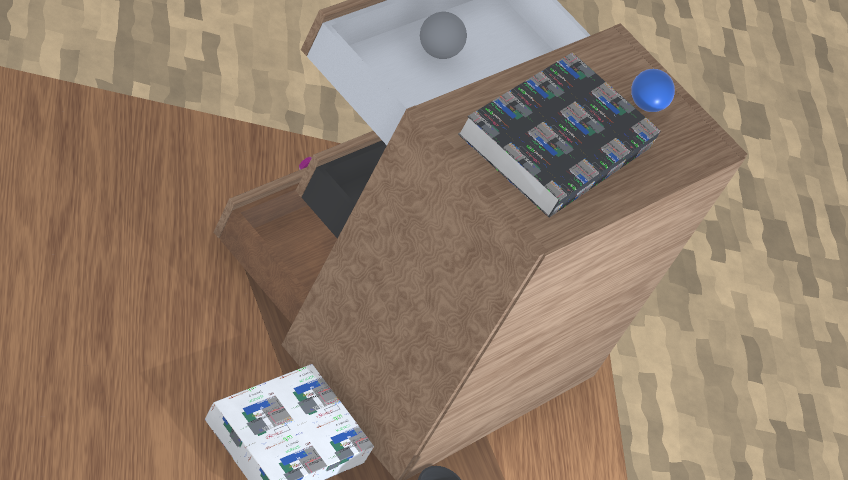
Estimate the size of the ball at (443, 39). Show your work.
Actual size ≈ 6.1 cm
Endpoints: (443, 12), (443, 58)
Size in pixels = 58 - 12 = 46 px
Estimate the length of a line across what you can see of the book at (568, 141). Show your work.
Actual size ≈ 16.3 cm
Endpoints: (512, 89), (607, 176)
Size in pixels = √((607 - 512)² + (176 - 89)²) = 129 px
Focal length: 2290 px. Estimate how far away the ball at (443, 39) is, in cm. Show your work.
Depth = focal length · actual size / size in pixels = 2290 · 6.1 / 46 = 303.7 cm
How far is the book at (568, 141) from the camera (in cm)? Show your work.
Depth = focal length · actual size / size in pixels = 2290 · 16.3 / 129 = 289.4 cm
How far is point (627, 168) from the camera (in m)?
2.925
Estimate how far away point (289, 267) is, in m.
3.249
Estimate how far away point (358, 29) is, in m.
3.004
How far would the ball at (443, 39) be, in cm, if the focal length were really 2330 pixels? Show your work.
Depth = focal length · actual size / size in pixels = 2330 · 6.1 / 46 = 309.0 cm
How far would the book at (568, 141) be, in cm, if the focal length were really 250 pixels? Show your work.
Depth = focal length · actual size / size in pixels = 250 · 16.3 / 129 = 31.6 cm
